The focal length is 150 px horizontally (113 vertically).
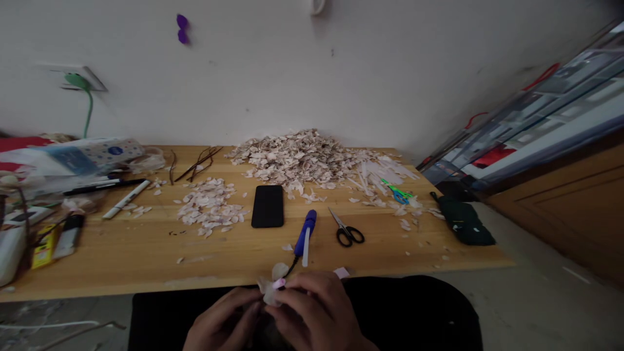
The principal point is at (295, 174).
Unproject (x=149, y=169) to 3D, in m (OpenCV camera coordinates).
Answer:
(-0.489, -0.024, 0.517)

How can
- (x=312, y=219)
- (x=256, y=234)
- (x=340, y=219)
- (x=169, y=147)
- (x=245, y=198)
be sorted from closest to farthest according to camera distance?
(x=312, y=219) → (x=256, y=234) → (x=340, y=219) → (x=245, y=198) → (x=169, y=147)

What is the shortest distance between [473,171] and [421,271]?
6.258 ft

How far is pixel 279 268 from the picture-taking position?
0.216 m

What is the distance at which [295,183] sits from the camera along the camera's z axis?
1.589 ft

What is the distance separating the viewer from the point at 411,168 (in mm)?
613

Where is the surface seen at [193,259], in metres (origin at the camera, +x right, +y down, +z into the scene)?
(-0.214, 0.232, 0.323)

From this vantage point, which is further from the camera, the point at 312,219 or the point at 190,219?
the point at 190,219

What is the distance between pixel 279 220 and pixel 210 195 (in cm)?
22.1

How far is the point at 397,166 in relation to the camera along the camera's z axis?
1.997ft

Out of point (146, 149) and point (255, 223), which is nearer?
point (255, 223)

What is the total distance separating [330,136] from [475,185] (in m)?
1.706

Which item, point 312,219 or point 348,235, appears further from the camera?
point 348,235

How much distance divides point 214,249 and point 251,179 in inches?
10.33

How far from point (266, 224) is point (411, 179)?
53.4 cm

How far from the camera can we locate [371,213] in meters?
0.432

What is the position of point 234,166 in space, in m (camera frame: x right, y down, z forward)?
(-0.221, -0.043, 0.556)

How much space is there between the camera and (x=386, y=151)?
680mm

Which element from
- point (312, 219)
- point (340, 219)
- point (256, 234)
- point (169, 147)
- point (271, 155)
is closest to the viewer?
point (312, 219)

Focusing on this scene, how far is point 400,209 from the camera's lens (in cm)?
44.9

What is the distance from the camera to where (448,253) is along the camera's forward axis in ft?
1.186

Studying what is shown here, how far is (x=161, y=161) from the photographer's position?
53.0 cm

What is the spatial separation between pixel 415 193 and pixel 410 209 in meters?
0.093
